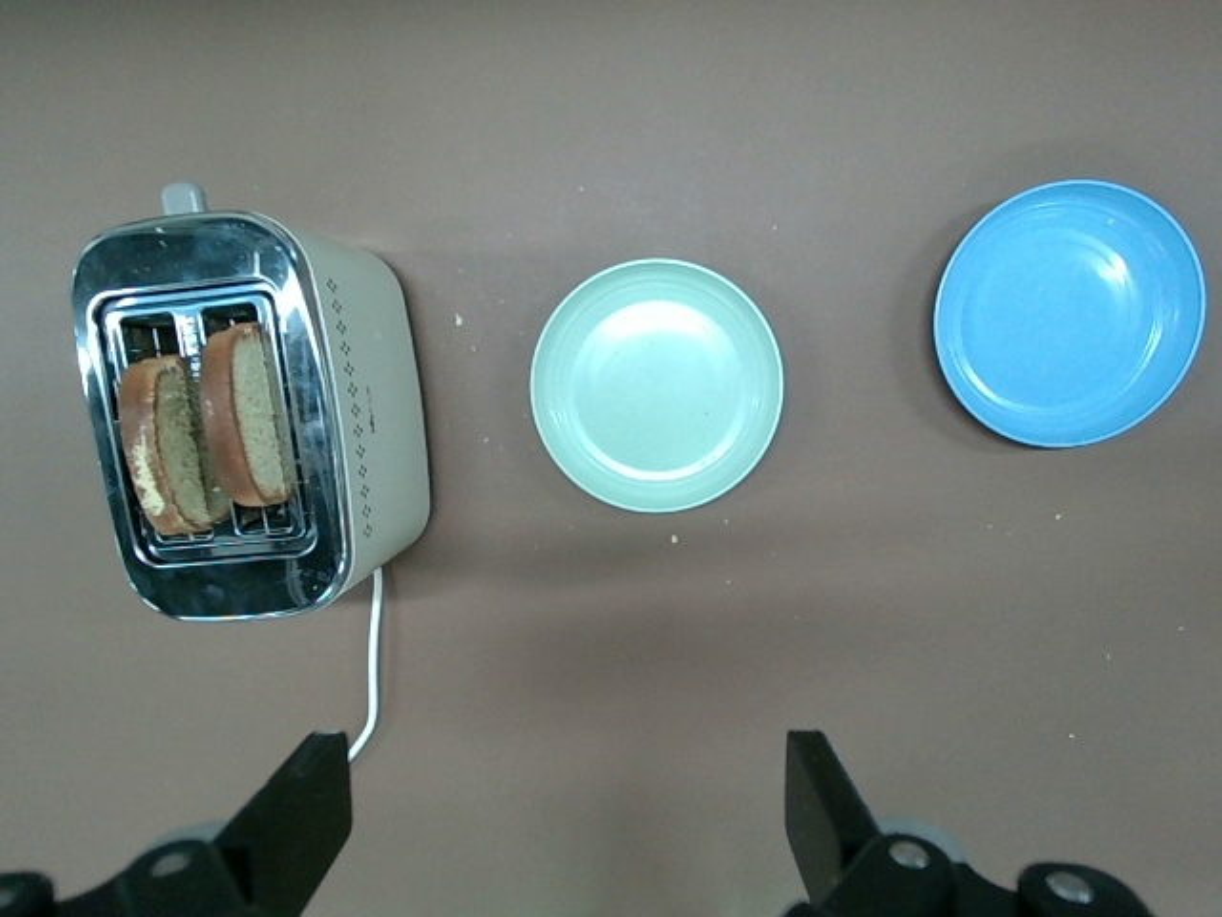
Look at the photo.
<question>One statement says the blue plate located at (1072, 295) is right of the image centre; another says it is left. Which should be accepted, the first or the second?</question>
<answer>the first</answer>
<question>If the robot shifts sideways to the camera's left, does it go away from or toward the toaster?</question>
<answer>toward</answer>
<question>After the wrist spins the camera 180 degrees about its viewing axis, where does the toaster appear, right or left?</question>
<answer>right</answer>
